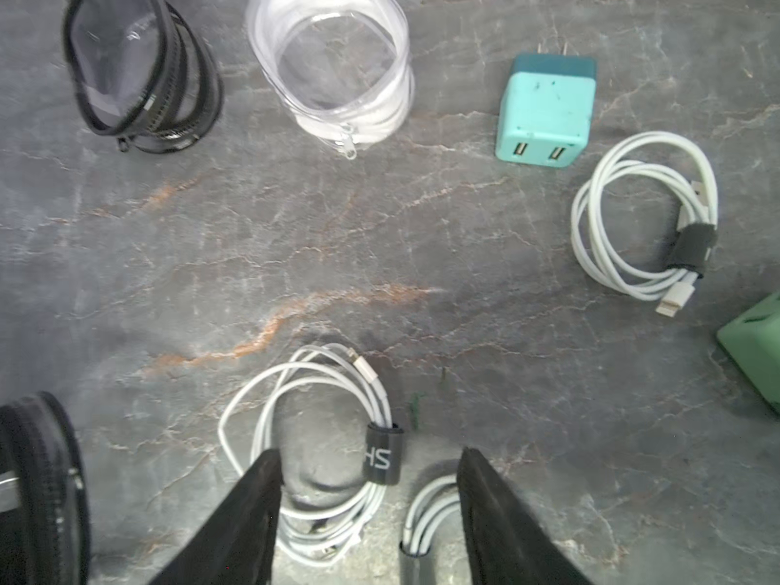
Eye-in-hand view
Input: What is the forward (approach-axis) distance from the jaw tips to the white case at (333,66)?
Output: 190 mm
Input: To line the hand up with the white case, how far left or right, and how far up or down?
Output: 24 mm to the left; 112 mm up
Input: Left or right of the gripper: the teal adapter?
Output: right
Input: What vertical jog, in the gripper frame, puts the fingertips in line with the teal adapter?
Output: 85 mm up
